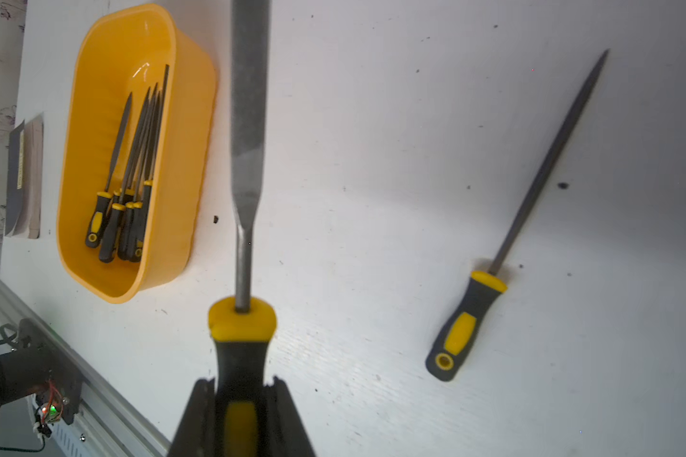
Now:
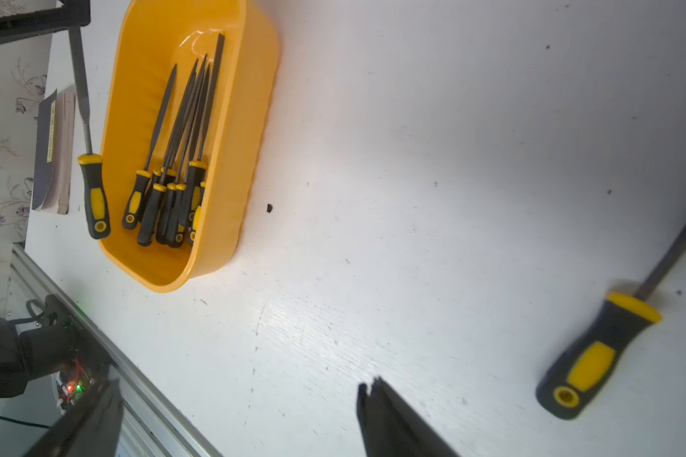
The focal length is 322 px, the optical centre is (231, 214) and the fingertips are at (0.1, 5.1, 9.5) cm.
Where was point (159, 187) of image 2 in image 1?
[118, 206]
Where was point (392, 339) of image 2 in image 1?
[319, 328]
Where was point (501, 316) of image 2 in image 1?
[400, 298]
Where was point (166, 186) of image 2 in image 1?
[124, 205]
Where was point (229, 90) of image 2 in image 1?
[164, 117]
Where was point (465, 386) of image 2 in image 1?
[378, 364]
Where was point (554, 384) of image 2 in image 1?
[436, 352]
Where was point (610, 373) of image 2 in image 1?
[474, 337]
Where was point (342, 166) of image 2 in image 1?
[272, 177]
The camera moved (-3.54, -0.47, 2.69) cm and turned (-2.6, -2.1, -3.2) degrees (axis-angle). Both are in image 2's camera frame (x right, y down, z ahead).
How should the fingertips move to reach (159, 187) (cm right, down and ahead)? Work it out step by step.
In image 1: (118, 206)
Lens distortion: small
Without the rotation = (118, 206) rotated by (2.6, 2.1, 3.2) degrees = (132, 186)
Disparity in x = 132 - 159 = -27 px
Pixels from centre = 132 - 231 = -99 px
Depth = (focal length * move right - pixels from centre * move ahead) / disparity = (322 * (-3.54) - (-99) * 2.69) / (-27) = (-1139.88 - (-266.31)) / (-27) = -873.57 / (-27) = 32.4 cm
Right of the camera = (x - centre x) * depth / focal length = (159 - 231) * 32.4 / 322 = -7.2 cm
Down from the camera = (y - centre y) * depth / focal length = (187 - 214) * 32.4 / 322 = -2.7 cm
Offset = (right, down, depth) - fingertips = (-7.2, -2.7, 32.4) - (0.1, 5.1, 9.5) = (-7.3, -7.8, 22.9) cm
Is that point where the fingertips would close? no
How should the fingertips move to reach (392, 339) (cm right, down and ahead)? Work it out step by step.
In image 1: (319, 328)
Lens distortion: small
Without the rotation = (319, 328) rotated by (2.6, 2.1, 3.2) degrees = (324, 318)
Disparity in x = 324 - 392 = -68 px
Pixels from centre = 324 - 231 = 93 px
Depth = (focal length * move right - pixels from centre * move ahead) / disparity = (322 * (-3.54) - 93 * 2.69) / (-68) = (-1139.88 - 250.17) / (-68) = -1390.05 / (-68) = 20.4 cm
Right of the camera ≈ 10.2 cm
Down from the camera ≈ 7.4 cm
Offset = (right, down, depth) - fingertips = (10.2, 7.4, 20.4) - (0.1, 5.1, 9.5) = (10.1, 2.3, 10.9) cm
Is that point where the fingertips would close? no
